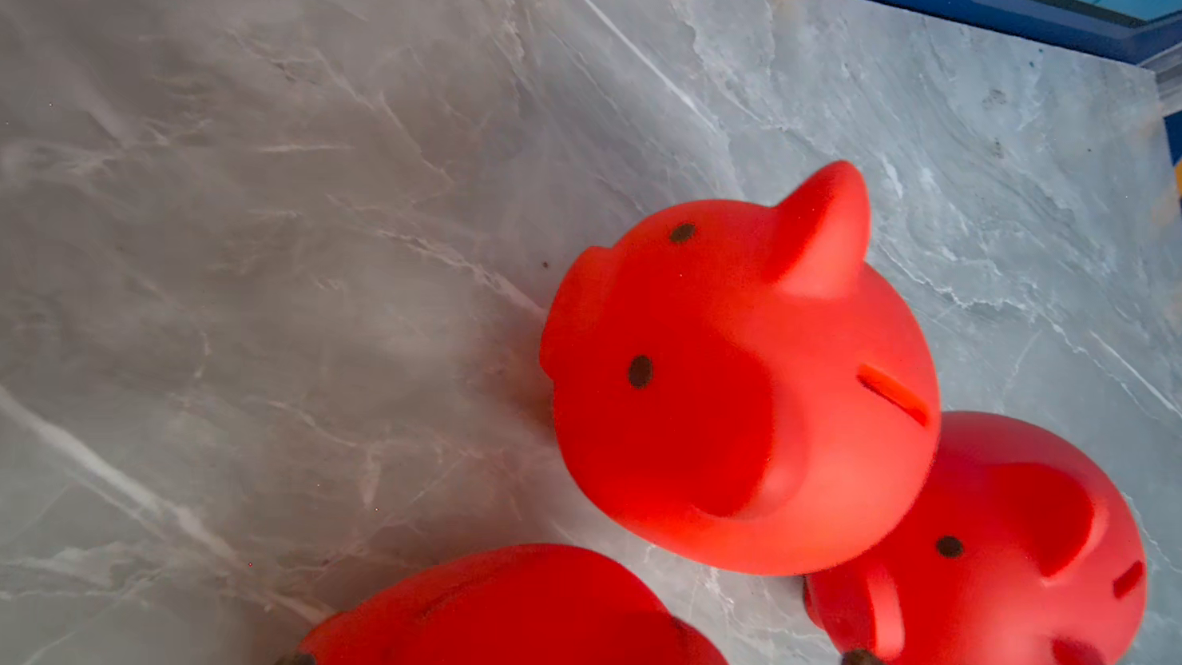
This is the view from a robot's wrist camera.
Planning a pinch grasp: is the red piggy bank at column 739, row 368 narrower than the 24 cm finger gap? Yep.
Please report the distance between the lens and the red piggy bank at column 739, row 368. 11.5 cm.
